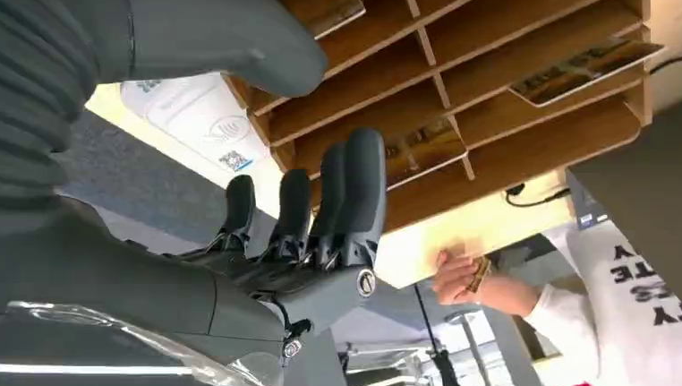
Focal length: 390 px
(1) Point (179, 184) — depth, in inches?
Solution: It's 56.2 inches away.
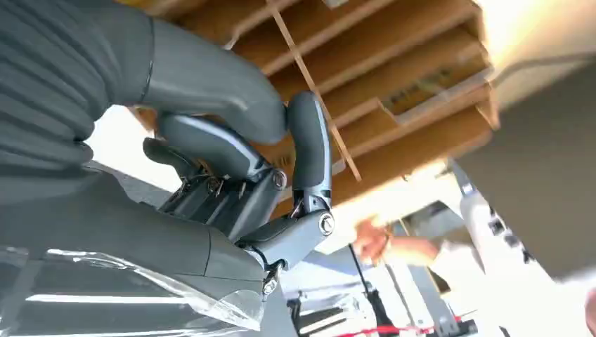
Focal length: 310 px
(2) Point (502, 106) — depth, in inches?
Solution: It's 16.6 inches away.
